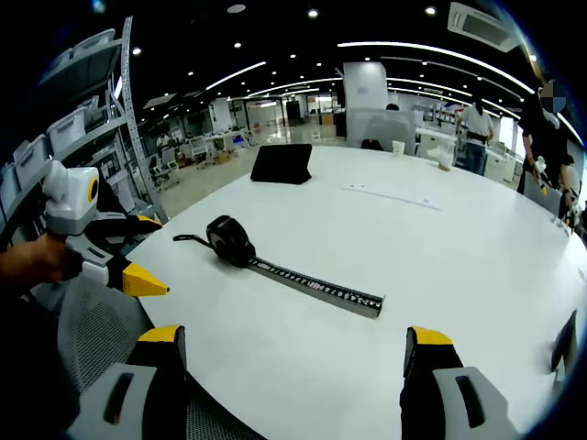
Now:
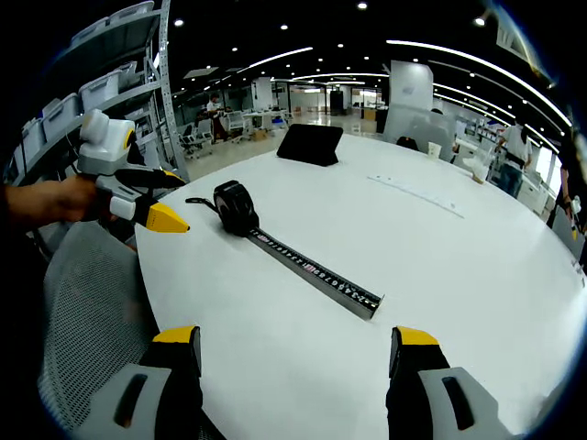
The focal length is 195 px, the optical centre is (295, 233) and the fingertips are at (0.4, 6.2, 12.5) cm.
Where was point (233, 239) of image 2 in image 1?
[233, 271]
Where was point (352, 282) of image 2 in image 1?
[355, 290]
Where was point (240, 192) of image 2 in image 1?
[234, 226]
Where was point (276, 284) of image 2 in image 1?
[282, 304]
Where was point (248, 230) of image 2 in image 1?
[247, 261]
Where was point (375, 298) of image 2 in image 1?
[378, 299]
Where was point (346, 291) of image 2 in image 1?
[351, 298]
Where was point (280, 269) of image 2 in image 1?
[284, 290]
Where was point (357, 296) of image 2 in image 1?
[362, 301]
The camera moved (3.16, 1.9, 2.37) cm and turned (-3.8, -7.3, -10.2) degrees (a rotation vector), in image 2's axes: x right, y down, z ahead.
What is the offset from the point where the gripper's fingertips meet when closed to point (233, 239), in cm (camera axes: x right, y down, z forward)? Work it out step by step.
In image 1: (233, 271)
Lens distortion: small
Without the rotation = (233, 271) rotated by (3.8, 7.3, 10.2) degrees = (255, 248)
Parallax in x = 255 - 233 = 22 px
Pixels from centre = 255 - 295 = -40 px
Depth = (focal length * move right - pixels from centre * move ahead) / parallax = (195 * 3.16 - (-40) * 2.37) / 22 = (616.2 - (-94.8)) / 22 = 711 / 22 = 32.3 cm
Right of the camera: about -10.7 cm
Down from the camera: about 1.2 cm
Offset = (right, down, depth) - fingertips = (-10.7, 1.2, 32.3) - (0.4, 6.2, 12.5) = (-11.1, -5.0, 19.8) cm
Would closing now pinch that exact spot? no
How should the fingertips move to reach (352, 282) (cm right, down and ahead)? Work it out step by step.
In image 1: (355, 290)
Lens distortion: small
Without the rotation = (355, 290) rotated by (3.8, 7.3, 10.2) degrees = (371, 291)
Parallax in x = 371 - 352 = 19 px
Pixels from centre = 371 - 295 = 76 px
Depth = (focal length * move right - pixels from centre * move ahead) / parallax = (195 * 3.16 - 76 * 2.37) / 19 = (616.2 - 180.12) / 19 = 436.08 / 19 = 23.0 cm
Right of the camera: about 7.1 cm
Down from the camera: about 6.2 cm
Offset = (right, down, depth) - fingertips = (7.1, 6.2, 23.0) - (0.4, 6.2, 12.5) = (6.7, 0.0, 10.5) cm
Would closing now pinch that exact spot? no
